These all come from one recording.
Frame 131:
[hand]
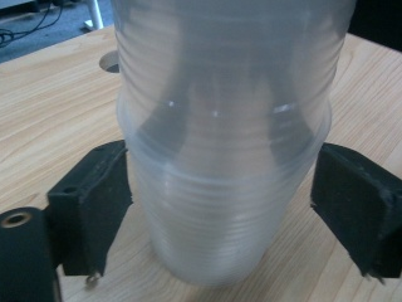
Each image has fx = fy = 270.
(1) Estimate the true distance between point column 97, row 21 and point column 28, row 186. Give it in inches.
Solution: 61.9
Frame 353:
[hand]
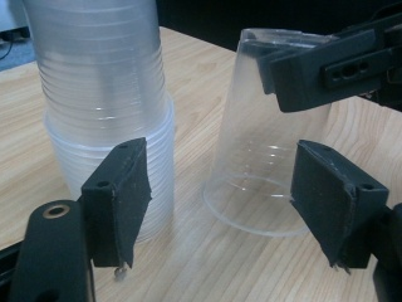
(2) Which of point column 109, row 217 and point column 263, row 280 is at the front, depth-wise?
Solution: point column 109, row 217
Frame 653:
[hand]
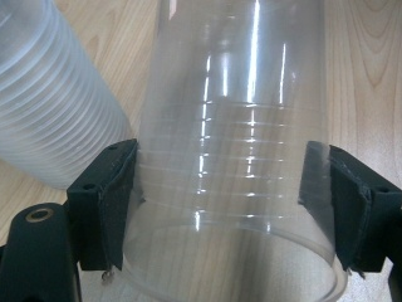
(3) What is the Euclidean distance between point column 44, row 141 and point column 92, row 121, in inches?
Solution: 1.0
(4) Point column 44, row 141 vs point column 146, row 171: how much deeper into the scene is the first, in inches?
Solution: 1.4
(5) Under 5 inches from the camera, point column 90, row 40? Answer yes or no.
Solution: No
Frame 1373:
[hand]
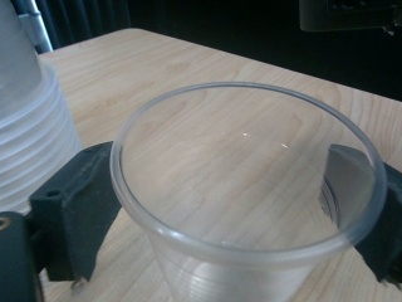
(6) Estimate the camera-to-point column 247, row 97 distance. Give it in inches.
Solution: 5.1
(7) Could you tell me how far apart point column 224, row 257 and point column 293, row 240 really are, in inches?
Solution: 4.2
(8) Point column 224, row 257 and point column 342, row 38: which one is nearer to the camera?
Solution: point column 224, row 257
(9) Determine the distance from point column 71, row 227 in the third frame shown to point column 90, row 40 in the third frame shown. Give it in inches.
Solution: 8.5
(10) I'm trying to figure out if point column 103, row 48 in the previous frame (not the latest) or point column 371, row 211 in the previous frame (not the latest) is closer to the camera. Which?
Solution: point column 371, row 211 in the previous frame (not the latest)
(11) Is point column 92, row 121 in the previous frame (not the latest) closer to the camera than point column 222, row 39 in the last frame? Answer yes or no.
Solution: Yes
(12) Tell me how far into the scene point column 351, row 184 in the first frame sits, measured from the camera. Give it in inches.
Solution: 3.3
